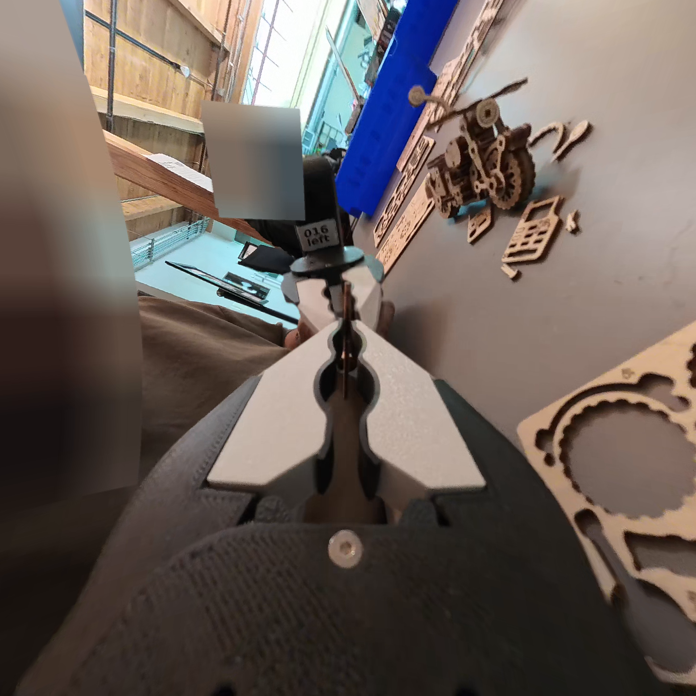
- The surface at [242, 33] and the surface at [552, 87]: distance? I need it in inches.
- about 260.6 inches
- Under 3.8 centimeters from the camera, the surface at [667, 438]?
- no
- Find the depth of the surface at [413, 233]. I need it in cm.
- about 34.1 centimeters
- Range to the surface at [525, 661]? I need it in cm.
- about 3.9 centimeters
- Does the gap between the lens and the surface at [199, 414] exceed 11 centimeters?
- yes
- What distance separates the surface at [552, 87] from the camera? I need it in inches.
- about 7.6 inches
